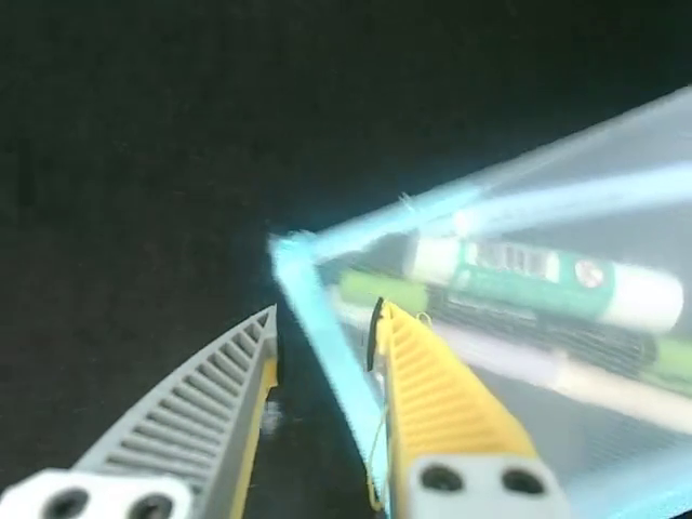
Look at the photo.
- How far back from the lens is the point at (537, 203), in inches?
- 6.2 inches from the camera.
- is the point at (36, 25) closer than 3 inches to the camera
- No
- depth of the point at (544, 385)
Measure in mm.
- Approximately 157 millimeters.
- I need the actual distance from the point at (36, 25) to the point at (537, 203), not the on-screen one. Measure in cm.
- 17.1 centimeters or so.
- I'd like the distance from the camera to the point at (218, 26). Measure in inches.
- Maybe 6.1 inches.
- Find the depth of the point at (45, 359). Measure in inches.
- The point at (45, 359) sits about 6.6 inches away.
